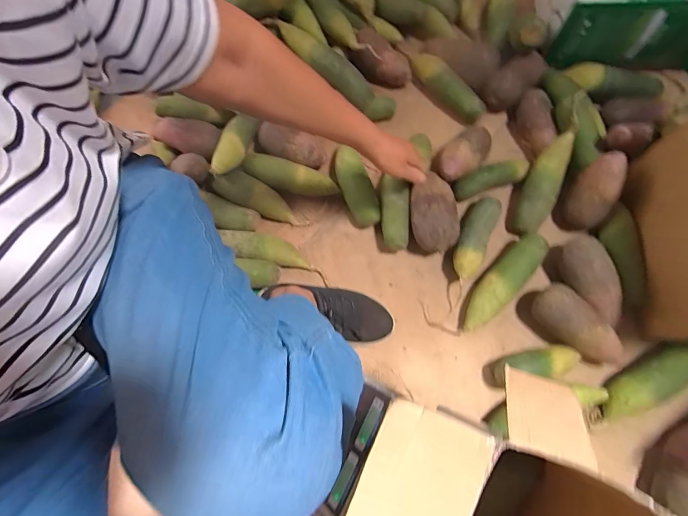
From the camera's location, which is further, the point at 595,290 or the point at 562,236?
the point at 562,236

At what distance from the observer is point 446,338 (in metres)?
0.655

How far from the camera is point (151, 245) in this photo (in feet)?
0.994

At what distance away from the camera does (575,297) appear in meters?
0.601

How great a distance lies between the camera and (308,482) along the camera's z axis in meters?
0.213

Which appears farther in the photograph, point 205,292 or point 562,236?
point 562,236

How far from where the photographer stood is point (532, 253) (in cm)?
63.7

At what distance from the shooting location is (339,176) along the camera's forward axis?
70.6cm

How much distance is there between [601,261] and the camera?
0.602 m

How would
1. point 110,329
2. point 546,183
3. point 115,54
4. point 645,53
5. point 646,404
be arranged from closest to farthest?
1. point 115,54
2. point 110,329
3. point 646,404
4. point 546,183
5. point 645,53

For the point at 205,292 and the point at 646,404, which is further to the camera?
the point at 646,404

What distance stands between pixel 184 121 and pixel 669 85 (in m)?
1.005

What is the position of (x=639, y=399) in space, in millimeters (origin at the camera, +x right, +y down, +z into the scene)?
(460, 220, 566)

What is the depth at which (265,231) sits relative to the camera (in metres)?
0.729

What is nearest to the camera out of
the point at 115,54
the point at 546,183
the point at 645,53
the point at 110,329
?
the point at 115,54

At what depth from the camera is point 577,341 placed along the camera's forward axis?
1.915 feet

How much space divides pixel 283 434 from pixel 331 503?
0.418 m

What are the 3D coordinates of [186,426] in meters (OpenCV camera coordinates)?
(-0.088, 0.094, 0.204)

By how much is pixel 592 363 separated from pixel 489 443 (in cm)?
47.1

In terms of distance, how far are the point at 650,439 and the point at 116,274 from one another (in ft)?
2.586

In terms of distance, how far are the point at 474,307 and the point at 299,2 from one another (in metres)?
0.690

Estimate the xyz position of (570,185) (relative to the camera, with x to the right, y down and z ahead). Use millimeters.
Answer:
(430, -138, 692)

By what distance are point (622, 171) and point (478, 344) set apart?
38.5 centimetres
